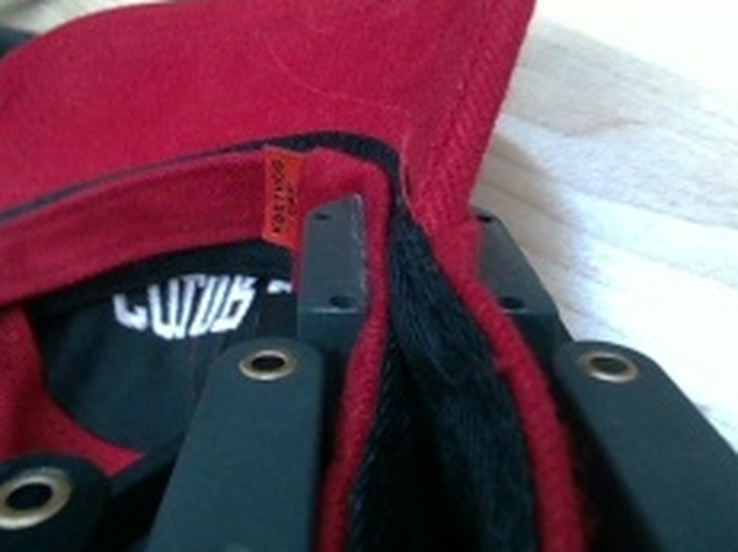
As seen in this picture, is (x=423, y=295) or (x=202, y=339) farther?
(x=202, y=339)

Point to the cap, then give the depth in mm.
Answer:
(190, 87), 202 mm

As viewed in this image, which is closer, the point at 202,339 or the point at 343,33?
the point at 202,339

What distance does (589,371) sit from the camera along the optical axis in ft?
0.248

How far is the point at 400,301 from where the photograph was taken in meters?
0.085

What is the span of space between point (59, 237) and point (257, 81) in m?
0.072

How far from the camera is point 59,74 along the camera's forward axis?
21.4 cm

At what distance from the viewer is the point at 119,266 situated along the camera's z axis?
166mm

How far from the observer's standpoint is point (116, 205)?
0.529 feet

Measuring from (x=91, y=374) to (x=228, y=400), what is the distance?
0.117 metres

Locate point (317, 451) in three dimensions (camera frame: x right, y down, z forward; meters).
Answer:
(-0.005, 0.016, 0.062)

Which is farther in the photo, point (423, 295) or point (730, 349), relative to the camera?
point (730, 349)

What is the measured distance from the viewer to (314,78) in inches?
7.39

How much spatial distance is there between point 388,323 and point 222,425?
0.087ft

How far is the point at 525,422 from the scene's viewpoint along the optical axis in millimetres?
68

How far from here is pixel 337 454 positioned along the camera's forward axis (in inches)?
2.67

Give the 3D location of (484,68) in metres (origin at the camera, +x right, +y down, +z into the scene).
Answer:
(0.018, -0.033, 0.108)
